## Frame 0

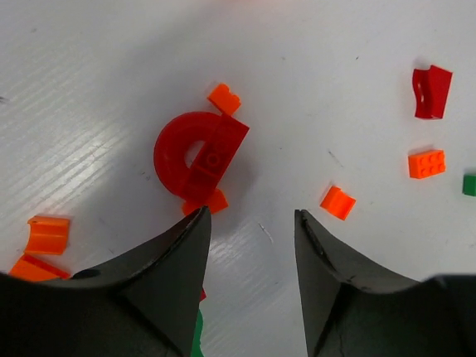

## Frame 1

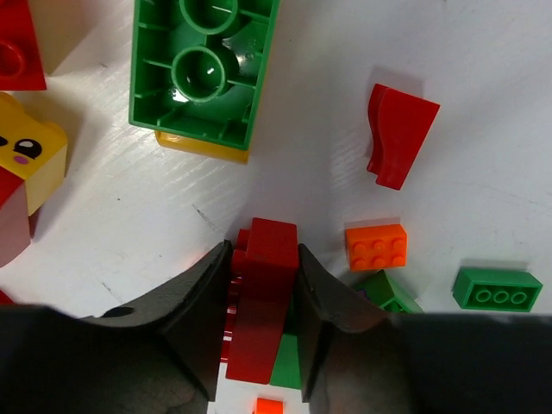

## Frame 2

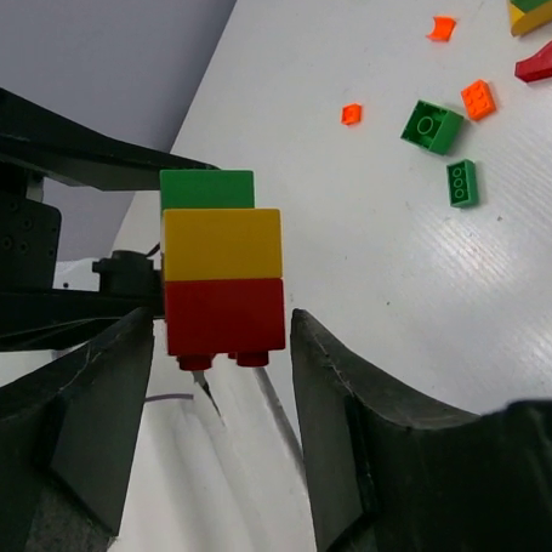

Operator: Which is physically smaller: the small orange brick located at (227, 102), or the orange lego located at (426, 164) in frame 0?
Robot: the small orange brick
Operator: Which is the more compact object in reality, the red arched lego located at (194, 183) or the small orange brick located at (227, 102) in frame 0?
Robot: the small orange brick
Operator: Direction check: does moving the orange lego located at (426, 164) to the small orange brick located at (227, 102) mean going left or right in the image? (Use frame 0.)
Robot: left
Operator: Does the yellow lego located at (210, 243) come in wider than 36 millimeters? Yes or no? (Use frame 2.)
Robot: no
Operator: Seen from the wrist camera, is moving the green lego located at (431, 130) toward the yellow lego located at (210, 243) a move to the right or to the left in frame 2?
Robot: left
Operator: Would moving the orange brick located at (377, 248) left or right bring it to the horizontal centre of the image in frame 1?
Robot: left
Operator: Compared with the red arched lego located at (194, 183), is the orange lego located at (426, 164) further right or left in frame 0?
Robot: right
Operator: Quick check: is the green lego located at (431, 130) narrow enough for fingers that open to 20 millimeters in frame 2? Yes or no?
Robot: no
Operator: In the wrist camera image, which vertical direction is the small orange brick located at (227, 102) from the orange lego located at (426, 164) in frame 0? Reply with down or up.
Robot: up
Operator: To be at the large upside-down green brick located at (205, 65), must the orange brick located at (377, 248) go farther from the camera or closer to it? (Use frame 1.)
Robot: closer
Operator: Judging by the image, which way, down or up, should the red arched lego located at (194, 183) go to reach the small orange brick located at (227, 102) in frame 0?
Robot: up
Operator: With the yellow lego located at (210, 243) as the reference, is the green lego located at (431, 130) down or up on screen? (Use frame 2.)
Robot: up
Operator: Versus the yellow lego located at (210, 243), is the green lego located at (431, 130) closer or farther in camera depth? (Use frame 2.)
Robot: farther
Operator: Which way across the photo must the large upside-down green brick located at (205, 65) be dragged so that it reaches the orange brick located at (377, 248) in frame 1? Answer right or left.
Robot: right
